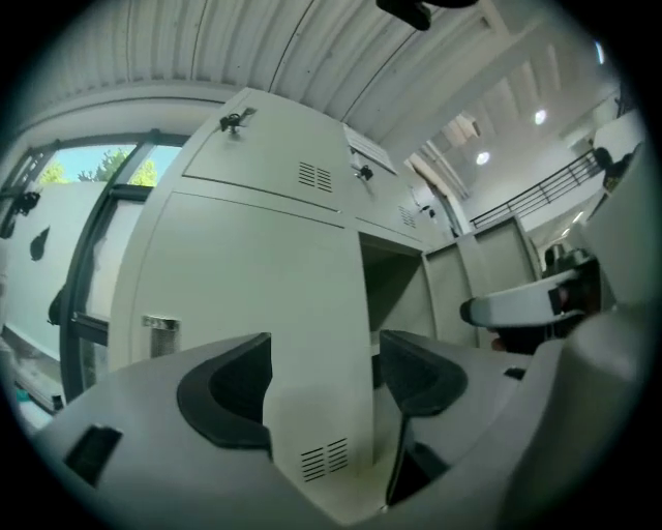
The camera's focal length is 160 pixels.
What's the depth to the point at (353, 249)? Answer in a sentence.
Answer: The estimated depth of the point at (353, 249) from the camera is 0.258m.
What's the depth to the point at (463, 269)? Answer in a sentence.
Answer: The estimated depth of the point at (463, 269) from the camera is 0.305m.
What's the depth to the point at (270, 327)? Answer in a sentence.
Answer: The estimated depth of the point at (270, 327) from the camera is 0.155m.
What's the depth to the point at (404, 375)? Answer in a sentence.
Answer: The estimated depth of the point at (404, 375) from the camera is 0.060m.
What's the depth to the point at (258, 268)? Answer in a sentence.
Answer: The estimated depth of the point at (258, 268) from the camera is 0.170m.
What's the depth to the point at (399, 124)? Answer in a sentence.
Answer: The estimated depth of the point at (399, 124) from the camera is 1.209m.
